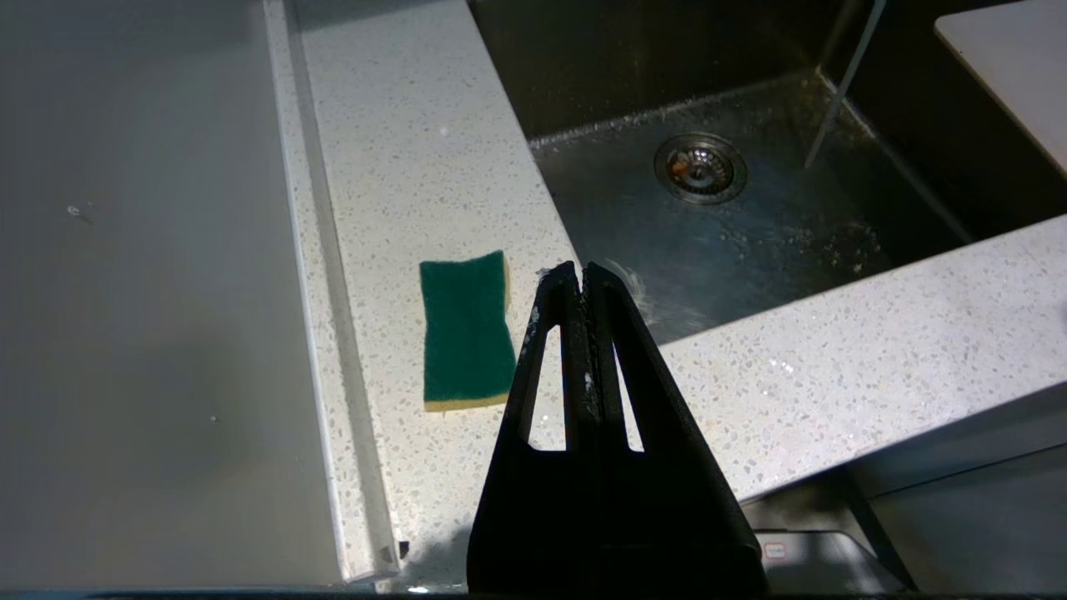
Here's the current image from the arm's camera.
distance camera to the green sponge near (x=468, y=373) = 32.4 centimeters
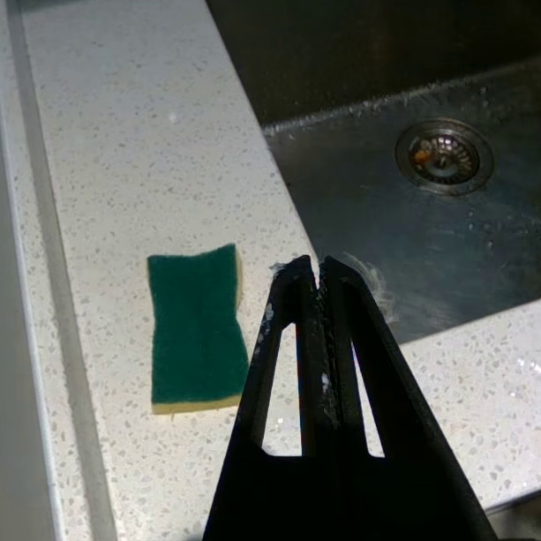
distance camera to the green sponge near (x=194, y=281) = 35.6 centimeters
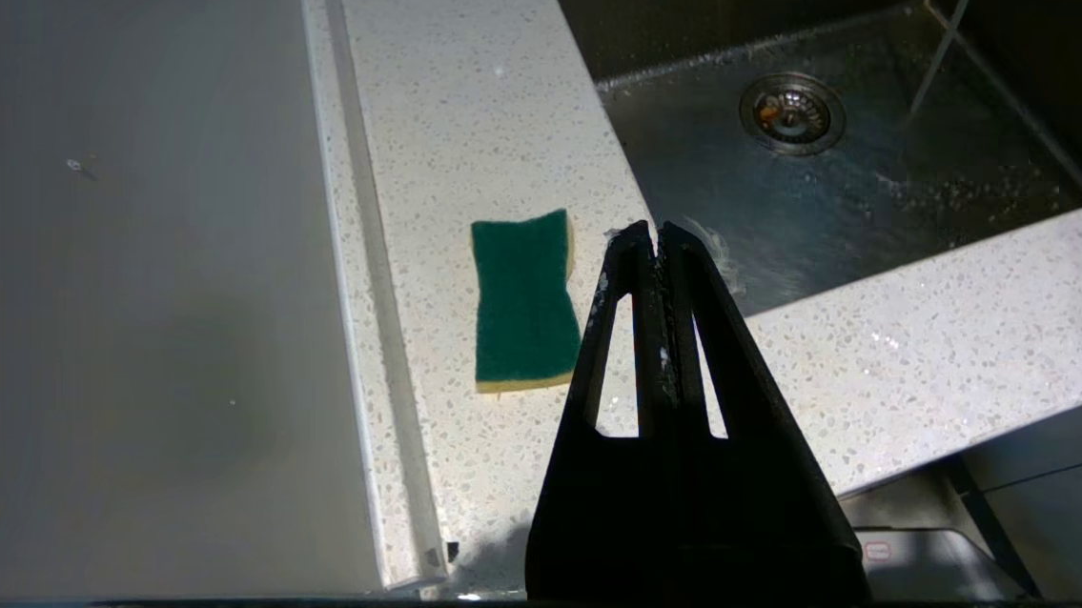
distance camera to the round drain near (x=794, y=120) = 70.0 centimeters
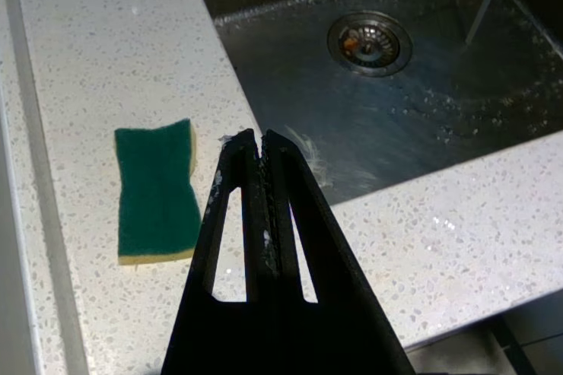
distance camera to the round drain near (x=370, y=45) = 70.4 centimeters
